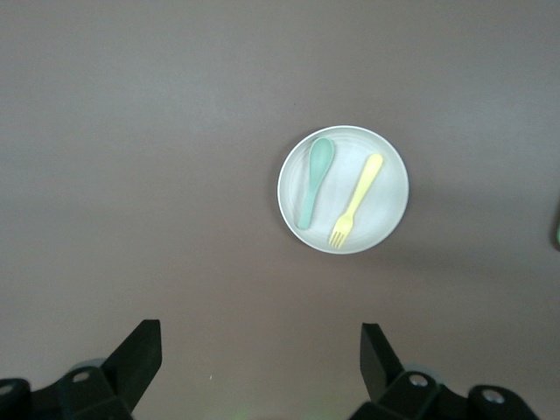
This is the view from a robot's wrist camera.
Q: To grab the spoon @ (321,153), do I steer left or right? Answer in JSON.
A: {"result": "right"}
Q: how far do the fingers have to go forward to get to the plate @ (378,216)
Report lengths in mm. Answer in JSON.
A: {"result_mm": 390}
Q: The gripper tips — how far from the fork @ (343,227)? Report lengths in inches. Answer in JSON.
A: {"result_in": 16}
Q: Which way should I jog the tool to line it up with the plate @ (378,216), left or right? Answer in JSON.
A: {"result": "right"}
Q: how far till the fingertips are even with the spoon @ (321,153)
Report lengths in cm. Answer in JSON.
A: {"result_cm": 37}
